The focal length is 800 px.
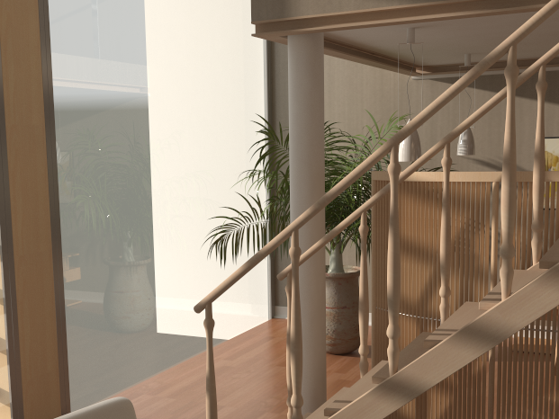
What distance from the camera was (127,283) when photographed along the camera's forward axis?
591cm

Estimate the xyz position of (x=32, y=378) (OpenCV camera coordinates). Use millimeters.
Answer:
(-1566, 1071, 4920)

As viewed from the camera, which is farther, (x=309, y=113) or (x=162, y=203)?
(x=162, y=203)

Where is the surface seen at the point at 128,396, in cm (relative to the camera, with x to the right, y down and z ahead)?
(-111, 137, 573)

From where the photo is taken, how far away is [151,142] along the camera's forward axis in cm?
620

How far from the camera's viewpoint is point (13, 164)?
4.77 m

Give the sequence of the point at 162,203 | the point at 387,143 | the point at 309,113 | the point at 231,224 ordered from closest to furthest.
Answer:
the point at 387,143 → the point at 309,113 → the point at 162,203 → the point at 231,224

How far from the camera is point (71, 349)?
5299 millimetres

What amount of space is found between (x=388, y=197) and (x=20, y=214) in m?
2.22

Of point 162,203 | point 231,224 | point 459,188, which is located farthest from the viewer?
point 231,224

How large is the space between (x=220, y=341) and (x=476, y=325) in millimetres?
4532

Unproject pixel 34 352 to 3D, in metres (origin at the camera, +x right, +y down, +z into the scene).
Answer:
(-1.56, 0.91, 4.94)

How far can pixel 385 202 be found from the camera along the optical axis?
4.48 m

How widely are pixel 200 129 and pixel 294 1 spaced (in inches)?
106

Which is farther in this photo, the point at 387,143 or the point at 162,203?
the point at 162,203

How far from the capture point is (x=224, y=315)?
7374 mm

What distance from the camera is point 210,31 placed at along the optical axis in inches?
278

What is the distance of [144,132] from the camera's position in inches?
241

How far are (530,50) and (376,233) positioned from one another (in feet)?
9.05

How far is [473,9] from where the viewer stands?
405 cm

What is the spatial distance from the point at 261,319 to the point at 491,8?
15.6ft

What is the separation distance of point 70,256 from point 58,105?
100cm

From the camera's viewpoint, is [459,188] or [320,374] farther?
[320,374]
